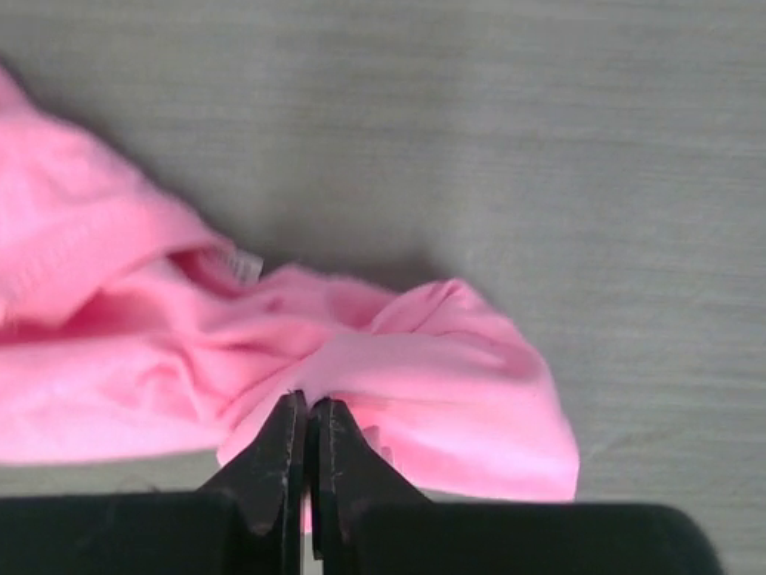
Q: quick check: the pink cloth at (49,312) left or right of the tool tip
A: left
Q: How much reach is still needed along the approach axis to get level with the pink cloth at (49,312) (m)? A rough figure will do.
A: 0.06
